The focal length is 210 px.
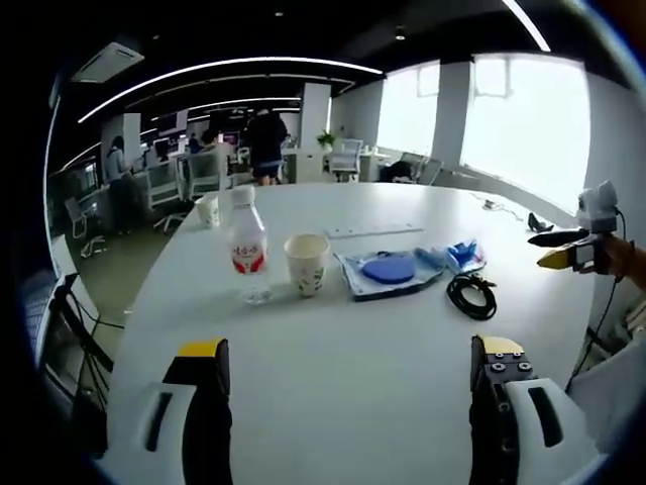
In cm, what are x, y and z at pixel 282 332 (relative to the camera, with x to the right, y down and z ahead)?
(-8.4, 11.5, 26.9)

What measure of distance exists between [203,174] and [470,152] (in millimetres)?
3371

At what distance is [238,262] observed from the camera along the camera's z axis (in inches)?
10.36

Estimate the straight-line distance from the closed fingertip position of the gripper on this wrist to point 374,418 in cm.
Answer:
14.3

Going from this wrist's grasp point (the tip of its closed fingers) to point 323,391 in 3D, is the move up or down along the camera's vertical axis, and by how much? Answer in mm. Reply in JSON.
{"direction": "down", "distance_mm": 109}

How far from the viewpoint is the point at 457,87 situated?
2044mm

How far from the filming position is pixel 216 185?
205.4 cm

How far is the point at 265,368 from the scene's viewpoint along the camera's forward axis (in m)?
0.217

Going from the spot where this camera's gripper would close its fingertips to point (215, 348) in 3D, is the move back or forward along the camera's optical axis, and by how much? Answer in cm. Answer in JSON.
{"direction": "back", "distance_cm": 4.1}

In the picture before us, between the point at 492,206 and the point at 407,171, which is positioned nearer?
the point at 492,206

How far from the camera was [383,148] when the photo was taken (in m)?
3.912

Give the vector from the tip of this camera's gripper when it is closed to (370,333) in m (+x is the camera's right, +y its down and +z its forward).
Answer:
(0.041, 0.068, 0.157)

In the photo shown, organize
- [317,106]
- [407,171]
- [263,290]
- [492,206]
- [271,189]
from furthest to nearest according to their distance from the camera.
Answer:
[317,106]
[407,171]
[492,206]
[271,189]
[263,290]

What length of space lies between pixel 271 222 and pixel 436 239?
47.3 centimetres

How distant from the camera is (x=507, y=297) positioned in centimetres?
35.2

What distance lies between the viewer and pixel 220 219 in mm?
584

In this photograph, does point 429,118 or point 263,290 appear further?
point 429,118

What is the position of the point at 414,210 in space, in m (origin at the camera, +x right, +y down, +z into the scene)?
(0.271, -0.148, 0.774)

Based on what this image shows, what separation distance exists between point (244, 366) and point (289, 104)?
6.501 m

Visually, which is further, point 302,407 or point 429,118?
point 429,118

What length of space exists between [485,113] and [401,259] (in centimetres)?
280.3

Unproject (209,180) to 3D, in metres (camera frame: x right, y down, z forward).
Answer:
(-1.547, -0.798, 2.020)

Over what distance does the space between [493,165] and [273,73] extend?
4.932 metres

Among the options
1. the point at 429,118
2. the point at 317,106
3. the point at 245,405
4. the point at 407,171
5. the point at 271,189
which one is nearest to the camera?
the point at 245,405

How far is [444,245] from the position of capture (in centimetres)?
54.4

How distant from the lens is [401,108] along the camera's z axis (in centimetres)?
332.5

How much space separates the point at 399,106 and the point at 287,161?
2.428 meters
